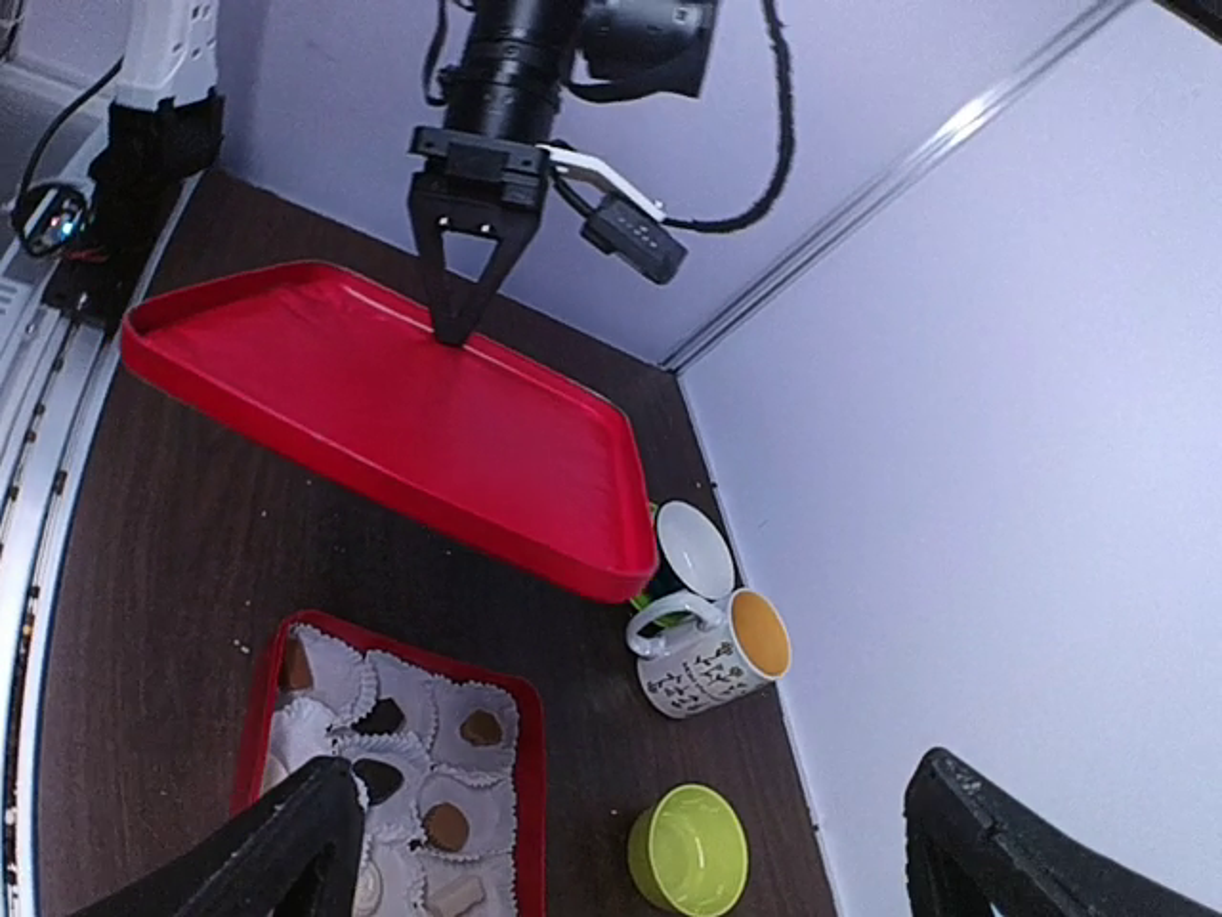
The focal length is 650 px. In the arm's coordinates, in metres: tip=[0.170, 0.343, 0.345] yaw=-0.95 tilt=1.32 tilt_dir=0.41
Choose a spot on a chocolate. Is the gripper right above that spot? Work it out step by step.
Chocolate: at (447, 830)
Going straight down, the gripper lands at: (257, 894)
Gap right in the image ≈ 0.107 m
Gap up in the image ≈ 0.071 m
Image right, in the arm's axes = (cos(yaw), sin(yaw)) = (cos(-0.95), sin(-0.95)) = (0.582, -0.813)
Image up, in the arm's axes = (-sin(yaw), cos(yaw)) = (0.813, 0.582)
Move = gap right · image right + gap up · image up = 0.107 · (0.582, -0.813) + 0.071 · (0.813, 0.582) = (0.120, -0.046) m
New position = tip + move = (0.170, 0.343) + (0.120, -0.046) = (0.290, 0.297) m
Length of the move = √(0.120² + (-0.046)²) = 0.129 m
Lined up (within 0.02 m)? 0.129 ≥ 0.02, so no
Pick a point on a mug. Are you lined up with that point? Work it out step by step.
Mug: at (732, 648)
Going straight down, the gripper lands at: (257, 894)
Gap right in the image ≈ 0.288 m
Gap up in the image ≈ 0.236 m
Image right, in the arm's axes = (cos(yaw), sin(yaw)) = (cos(-0.95), sin(-0.95)) = (0.582, -0.813)
Image up, in the arm's axes = (-sin(yaw), cos(yaw)) = (0.813, 0.582)
Move = gap right · image right + gap up · image up = 0.288 · (0.582, -0.813) + 0.236 · (0.813, 0.582) = (0.359, -0.097) m
New position = tip + move = (0.170, 0.343) + (0.359, -0.097) = (0.529, 0.246) m
Length of the move = √(0.359² + (-0.097)²) = 0.372 m
Lined up (within 0.02 m)? 0.372 ≥ 0.02, so no
